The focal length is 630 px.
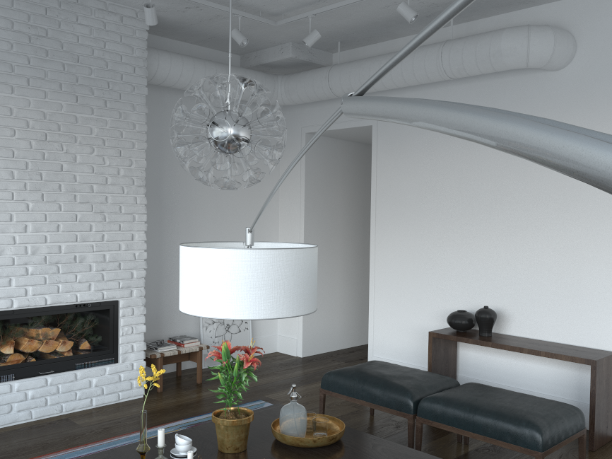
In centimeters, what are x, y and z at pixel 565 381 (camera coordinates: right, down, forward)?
(198, 116, 471)

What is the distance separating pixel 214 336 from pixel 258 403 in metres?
1.44

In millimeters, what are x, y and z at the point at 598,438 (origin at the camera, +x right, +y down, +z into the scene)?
(1986, 1422, 4188)

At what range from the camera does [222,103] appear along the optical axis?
282 cm

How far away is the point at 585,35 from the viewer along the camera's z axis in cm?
459

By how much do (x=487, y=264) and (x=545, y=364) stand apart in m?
0.92

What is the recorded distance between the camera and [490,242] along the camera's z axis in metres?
5.17

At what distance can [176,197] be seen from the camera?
6165 mm

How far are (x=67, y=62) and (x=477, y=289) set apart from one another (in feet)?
12.2

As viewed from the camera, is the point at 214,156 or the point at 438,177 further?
the point at 438,177

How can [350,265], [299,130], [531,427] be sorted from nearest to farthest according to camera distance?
[531,427], [299,130], [350,265]

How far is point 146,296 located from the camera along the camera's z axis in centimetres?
597

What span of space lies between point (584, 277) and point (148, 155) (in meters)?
3.93

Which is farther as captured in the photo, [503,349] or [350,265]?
[350,265]

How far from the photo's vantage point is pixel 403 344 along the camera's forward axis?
5827mm

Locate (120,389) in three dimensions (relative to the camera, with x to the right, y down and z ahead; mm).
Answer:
(-1514, 1305, 5161)

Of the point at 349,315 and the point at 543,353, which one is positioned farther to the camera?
the point at 349,315

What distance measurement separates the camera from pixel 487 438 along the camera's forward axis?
11.6 ft

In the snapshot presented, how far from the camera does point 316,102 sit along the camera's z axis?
21.8ft

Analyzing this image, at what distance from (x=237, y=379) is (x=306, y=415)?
0.45 m

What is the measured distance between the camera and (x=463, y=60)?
4.86 meters

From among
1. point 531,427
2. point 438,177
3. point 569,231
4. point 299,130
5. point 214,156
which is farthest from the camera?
point 299,130

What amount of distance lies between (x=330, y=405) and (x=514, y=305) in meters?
1.71
